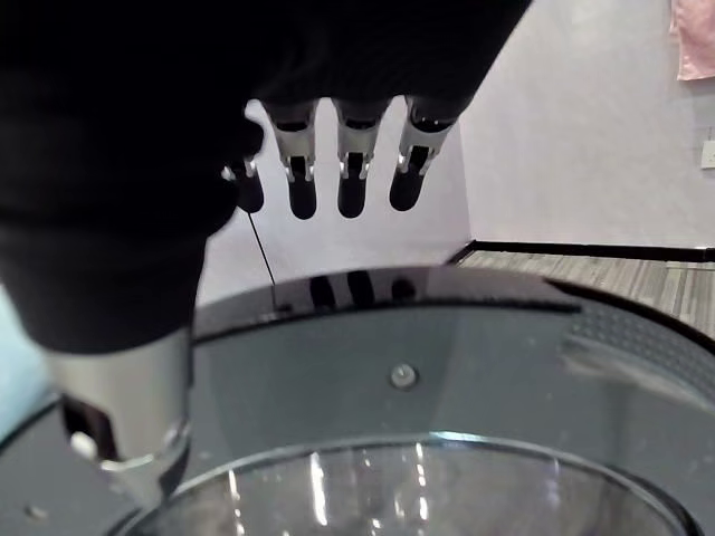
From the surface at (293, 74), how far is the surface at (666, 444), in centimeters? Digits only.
13.1

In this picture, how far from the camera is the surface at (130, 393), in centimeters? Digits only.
6.4

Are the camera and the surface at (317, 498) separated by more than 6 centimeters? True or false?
true

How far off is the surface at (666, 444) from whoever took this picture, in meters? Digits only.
0.096

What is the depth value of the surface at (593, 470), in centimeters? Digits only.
11.4

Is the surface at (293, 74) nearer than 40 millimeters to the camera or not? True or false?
false

